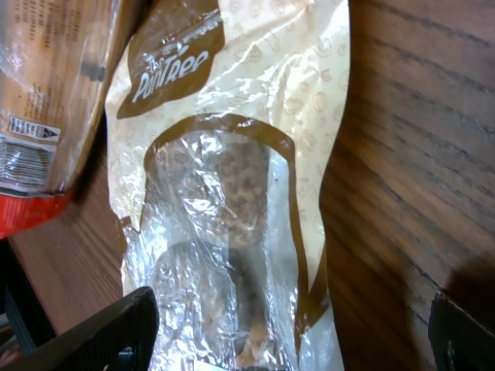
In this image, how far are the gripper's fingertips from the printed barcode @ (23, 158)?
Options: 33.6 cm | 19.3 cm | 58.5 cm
19.3 cm
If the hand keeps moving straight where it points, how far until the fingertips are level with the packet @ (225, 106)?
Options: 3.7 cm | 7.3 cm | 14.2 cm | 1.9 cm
3.7 cm
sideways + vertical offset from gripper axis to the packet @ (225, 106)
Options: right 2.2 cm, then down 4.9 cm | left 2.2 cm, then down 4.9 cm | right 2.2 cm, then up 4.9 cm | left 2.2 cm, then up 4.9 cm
left 2.2 cm, then up 4.9 cm
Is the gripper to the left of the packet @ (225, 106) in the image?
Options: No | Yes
No
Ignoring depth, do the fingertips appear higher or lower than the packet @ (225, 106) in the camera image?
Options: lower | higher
lower
